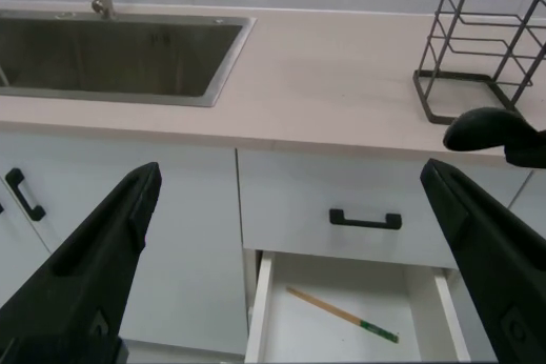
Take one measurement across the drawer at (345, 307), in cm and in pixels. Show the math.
Physical size ≈ 32.4 cm
Edge pixels: (254, 307), (453, 307)
Apparent size = 453 - 254 = 199 px
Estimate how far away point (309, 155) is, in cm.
43.8
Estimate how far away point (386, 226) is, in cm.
48.7
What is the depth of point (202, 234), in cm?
56.4
